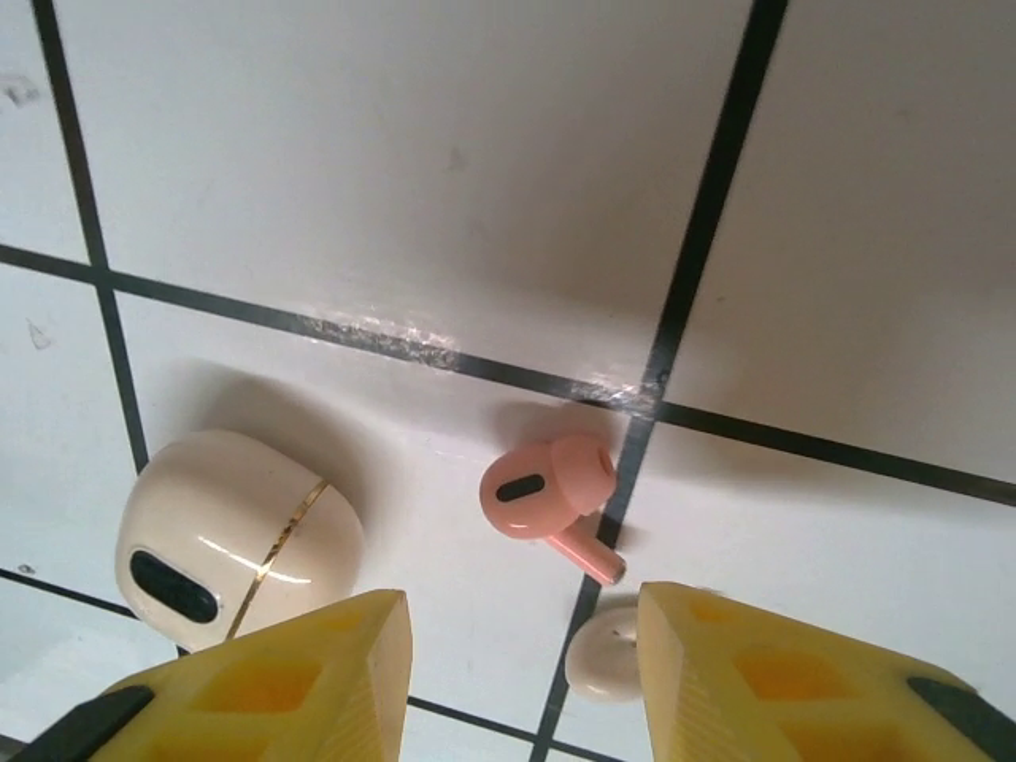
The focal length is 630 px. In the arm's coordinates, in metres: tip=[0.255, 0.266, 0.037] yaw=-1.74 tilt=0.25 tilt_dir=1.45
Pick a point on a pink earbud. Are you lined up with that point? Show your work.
Pink earbud: at (537, 488)
Going straight down, the gripper lands at: (546, 536)
Gap right in the image ≈ -0.001 m
Gap up in the image ≈ 0.012 m
Image right, in the arm's axes = (cos(yaw), sin(yaw)) = (cos(-1.74), sin(-1.74)) = (-0.168, -0.986)
Image up, in the arm's axes = (-sin(yaw), cos(yaw)) = (0.986, -0.168)
Move = gap right × image right + gap up × image up = -0.001 × (-0.168, -0.986) + 0.012 × (0.986, -0.168) = (0.012, -0.001) m
Target = tip + move = (0.255, 0.266) + (0.012, -0.001) = (0.267, 0.265) m
Distance to move = √(0.012² + (-0.001)²) = 0.012 m
Lined up (within 0.02 m)? 0.012 < 0.02, so yes
